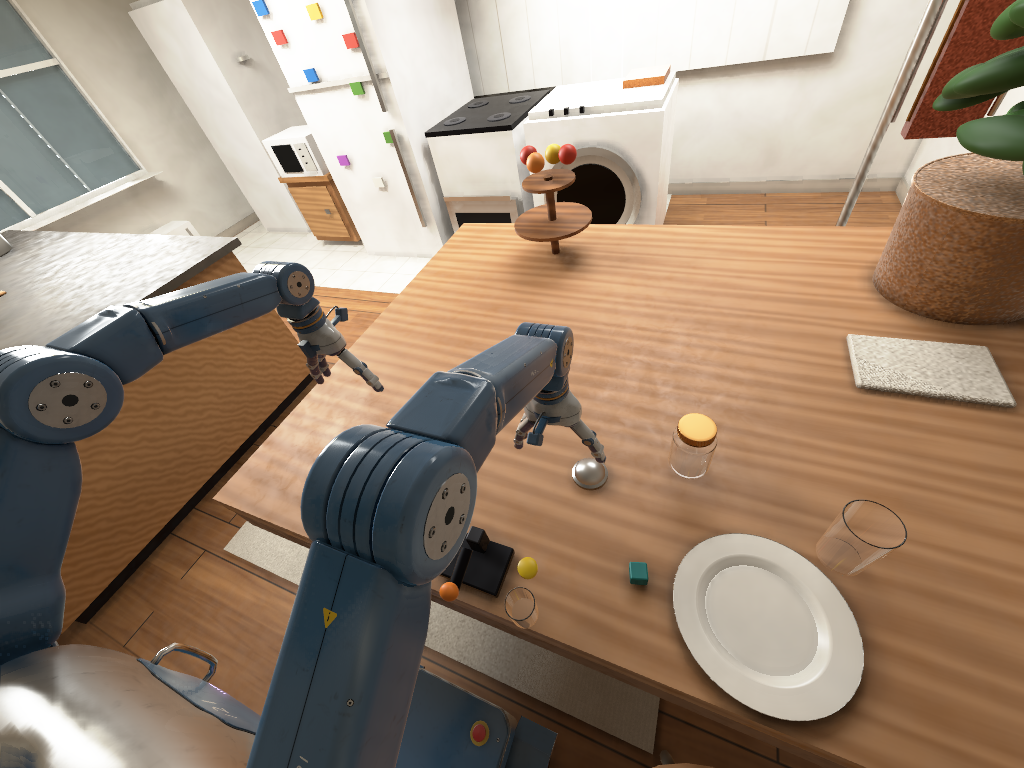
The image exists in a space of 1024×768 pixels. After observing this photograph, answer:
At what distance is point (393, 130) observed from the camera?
2.583 meters

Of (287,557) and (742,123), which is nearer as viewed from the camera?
(287,557)

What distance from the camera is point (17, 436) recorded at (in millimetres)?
409

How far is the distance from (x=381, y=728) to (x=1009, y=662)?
0.854m

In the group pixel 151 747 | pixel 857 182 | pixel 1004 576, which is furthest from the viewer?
pixel 857 182

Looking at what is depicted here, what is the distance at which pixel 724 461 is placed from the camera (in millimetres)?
843

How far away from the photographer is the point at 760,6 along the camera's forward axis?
2.388 metres

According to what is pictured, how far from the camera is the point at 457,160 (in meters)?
2.729

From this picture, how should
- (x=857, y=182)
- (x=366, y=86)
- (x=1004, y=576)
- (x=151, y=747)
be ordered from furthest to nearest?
(x=366, y=86), (x=857, y=182), (x=1004, y=576), (x=151, y=747)

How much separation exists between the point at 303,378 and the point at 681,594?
2.317m

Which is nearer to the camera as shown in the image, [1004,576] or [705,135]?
[1004,576]

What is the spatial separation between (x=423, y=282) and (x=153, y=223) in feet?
13.106

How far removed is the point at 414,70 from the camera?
2587 mm

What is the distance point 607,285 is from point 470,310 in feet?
1.534

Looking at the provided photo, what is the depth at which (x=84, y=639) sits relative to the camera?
63.46 inches

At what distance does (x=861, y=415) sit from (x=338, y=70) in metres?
3.152

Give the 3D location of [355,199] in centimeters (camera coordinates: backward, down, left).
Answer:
(-316.5, -144.8, 122.8)

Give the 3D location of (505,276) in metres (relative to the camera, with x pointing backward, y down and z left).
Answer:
(-1.492, -0.398, 0.024)

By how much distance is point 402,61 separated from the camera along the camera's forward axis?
2.481m

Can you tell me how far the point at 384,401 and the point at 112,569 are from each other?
157.5 centimetres

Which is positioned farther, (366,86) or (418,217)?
(418,217)

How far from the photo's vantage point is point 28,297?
181.9cm

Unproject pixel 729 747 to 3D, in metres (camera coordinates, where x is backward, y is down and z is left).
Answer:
(-1.090, 0.983, -0.588)
